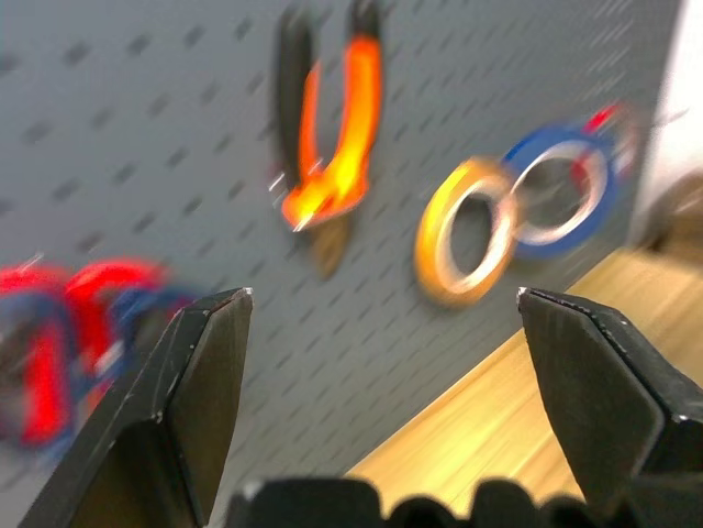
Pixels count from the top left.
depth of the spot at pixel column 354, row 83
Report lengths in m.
0.214 m, roughly.

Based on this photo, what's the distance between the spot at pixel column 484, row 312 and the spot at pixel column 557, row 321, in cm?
My estimate is 34.3 cm.

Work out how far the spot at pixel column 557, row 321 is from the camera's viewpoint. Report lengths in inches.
Roughly 3.6 in.

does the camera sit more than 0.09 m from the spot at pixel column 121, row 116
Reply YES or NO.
YES

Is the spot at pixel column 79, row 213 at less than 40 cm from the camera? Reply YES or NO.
YES

